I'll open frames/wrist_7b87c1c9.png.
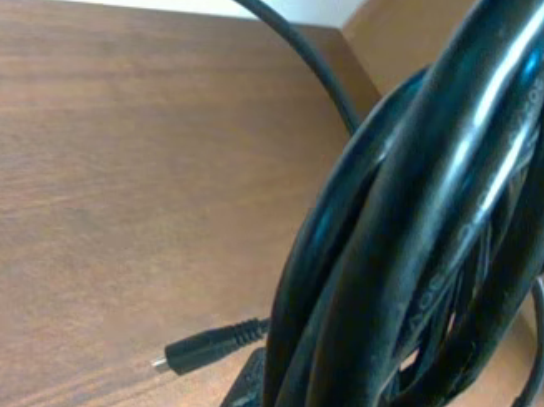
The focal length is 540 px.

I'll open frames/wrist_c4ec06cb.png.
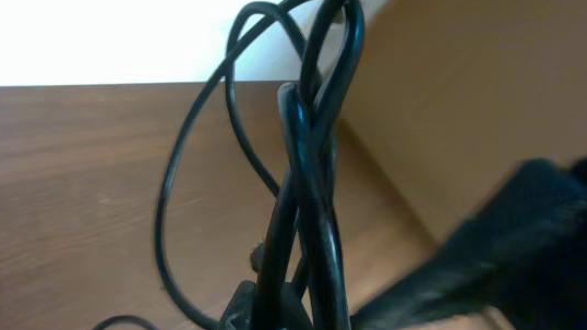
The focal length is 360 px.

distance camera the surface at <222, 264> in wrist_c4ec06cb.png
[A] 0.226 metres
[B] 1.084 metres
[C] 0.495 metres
[C]
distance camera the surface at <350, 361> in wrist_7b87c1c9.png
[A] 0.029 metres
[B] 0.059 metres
[B]
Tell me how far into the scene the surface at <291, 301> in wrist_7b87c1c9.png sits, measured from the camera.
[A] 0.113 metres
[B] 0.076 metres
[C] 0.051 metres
[B]
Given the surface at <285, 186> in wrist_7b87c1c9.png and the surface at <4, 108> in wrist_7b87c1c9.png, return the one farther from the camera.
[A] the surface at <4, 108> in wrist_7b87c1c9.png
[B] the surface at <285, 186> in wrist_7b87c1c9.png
[B]
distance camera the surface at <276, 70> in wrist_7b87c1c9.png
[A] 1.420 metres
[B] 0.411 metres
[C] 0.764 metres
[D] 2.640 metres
[C]
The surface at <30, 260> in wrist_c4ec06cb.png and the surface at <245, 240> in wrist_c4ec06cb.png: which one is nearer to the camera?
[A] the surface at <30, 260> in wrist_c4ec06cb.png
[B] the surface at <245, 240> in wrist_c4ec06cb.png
[A]
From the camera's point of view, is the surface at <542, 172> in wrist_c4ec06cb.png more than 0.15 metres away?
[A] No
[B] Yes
[A]
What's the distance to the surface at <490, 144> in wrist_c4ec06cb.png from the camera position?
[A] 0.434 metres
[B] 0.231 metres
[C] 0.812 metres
[C]
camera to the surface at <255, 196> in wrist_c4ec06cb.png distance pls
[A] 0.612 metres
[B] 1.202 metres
[A]
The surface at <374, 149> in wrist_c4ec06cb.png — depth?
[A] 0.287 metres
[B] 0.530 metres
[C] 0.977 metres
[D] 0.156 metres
[C]
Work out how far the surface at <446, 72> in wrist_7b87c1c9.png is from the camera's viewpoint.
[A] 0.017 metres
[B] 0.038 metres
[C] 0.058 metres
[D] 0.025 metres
[C]
